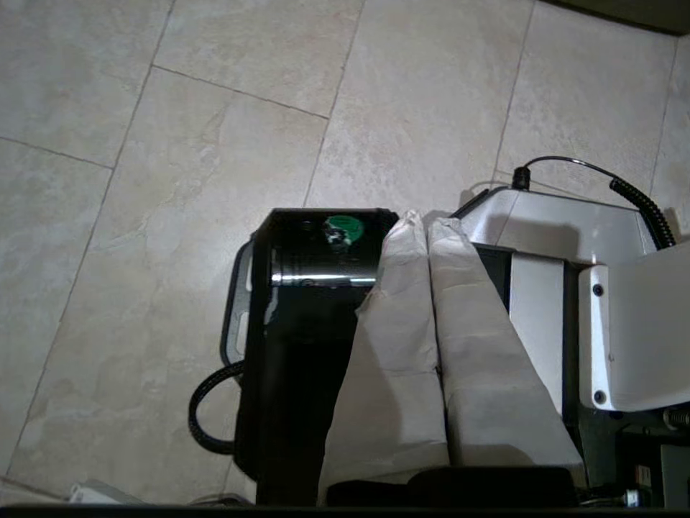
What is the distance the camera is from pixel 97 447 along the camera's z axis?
0.824 meters

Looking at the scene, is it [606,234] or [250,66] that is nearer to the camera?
[606,234]

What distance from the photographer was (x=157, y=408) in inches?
32.99

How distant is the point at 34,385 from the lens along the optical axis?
0.833 meters

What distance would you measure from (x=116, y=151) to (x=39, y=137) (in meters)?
0.133

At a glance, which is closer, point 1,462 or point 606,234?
point 606,234

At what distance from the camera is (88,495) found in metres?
0.787

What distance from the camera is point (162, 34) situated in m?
0.911

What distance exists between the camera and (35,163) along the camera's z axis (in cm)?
87.8

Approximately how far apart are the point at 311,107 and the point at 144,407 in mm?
618

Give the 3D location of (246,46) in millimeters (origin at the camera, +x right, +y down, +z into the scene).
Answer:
(-186, -404, 914)

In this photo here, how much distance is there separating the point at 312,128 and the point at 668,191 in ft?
2.423

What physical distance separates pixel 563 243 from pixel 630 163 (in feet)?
1.433

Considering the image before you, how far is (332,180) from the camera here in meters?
0.896

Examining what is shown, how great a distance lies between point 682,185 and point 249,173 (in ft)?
2.887

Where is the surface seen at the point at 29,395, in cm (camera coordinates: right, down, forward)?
(-53.0, 23.0, 83.0)

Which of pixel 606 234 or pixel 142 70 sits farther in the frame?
pixel 142 70

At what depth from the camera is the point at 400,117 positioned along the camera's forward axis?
0.911 metres

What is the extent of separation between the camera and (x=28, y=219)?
2.840ft

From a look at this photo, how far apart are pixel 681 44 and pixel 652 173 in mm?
306

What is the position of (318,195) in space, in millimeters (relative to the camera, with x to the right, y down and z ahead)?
(-50, -120, 895)
